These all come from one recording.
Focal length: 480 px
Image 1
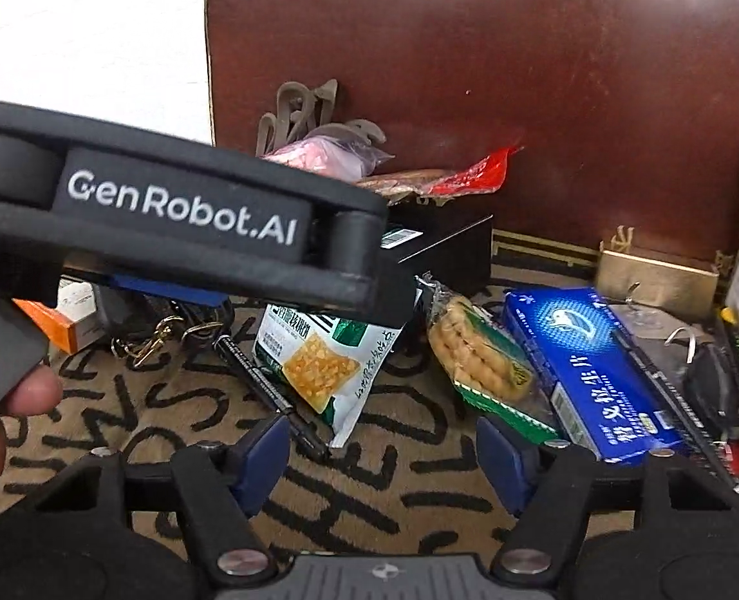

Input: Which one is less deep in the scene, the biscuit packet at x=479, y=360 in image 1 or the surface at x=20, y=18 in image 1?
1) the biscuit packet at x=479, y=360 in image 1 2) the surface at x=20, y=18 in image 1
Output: 1) the biscuit packet at x=479, y=360 in image 1
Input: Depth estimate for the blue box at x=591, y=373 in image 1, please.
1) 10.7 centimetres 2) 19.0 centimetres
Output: 2) 19.0 centimetres
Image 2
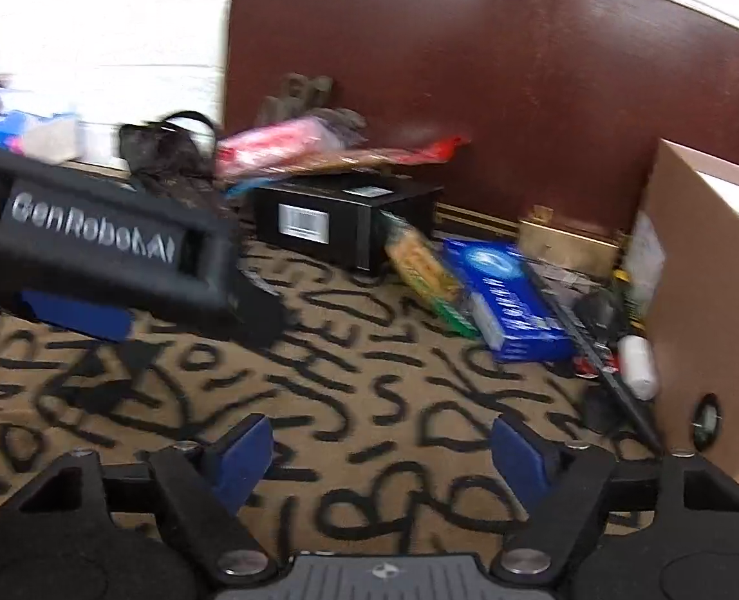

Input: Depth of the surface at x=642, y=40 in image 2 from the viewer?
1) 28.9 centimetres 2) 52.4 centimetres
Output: 1) 28.9 centimetres
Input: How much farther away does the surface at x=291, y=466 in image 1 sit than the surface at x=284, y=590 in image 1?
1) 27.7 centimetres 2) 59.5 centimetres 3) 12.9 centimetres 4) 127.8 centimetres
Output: 3) 12.9 centimetres
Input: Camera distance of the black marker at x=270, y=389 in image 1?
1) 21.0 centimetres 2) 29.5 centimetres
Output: 1) 21.0 centimetres
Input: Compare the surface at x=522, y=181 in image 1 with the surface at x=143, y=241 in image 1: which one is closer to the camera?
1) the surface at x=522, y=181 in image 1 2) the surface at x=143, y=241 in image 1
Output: 2) the surface at x=143, y=241 in image 1
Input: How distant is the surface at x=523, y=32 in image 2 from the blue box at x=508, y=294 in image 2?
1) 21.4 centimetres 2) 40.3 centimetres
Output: 1) 21.4 centimetres
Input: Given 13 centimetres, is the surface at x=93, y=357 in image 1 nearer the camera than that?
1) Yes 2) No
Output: 2) No
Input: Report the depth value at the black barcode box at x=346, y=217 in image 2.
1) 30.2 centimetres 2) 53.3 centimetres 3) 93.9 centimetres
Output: 1) 30.2 centimetres
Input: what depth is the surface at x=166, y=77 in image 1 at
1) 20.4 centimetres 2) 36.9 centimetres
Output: 2) 36.9 centimetres
